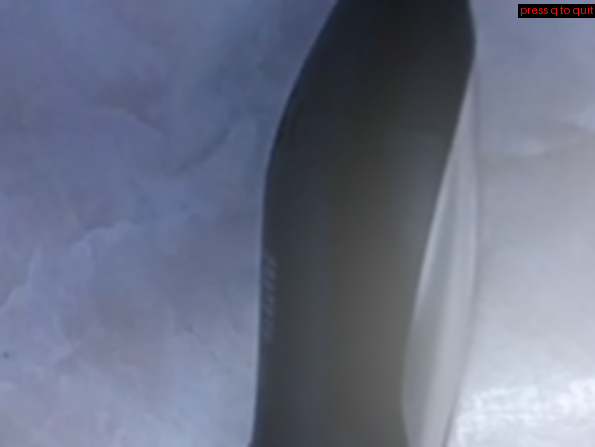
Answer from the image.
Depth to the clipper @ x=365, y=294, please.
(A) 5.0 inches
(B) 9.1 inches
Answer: A
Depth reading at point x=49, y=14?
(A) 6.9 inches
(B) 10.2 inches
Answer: A
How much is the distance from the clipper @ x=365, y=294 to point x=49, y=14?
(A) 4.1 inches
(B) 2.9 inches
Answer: A
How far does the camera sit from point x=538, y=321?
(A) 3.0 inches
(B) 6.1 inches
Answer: B
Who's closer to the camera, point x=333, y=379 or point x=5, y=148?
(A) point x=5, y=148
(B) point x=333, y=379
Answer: B
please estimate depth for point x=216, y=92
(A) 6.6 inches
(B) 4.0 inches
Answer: A
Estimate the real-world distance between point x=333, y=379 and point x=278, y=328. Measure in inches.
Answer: 0.5 inches
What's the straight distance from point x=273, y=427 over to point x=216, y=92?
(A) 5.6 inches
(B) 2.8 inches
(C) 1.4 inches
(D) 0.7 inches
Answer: B
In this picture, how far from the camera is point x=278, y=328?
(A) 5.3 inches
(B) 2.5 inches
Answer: A
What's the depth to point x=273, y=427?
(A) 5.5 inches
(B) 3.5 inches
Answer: A
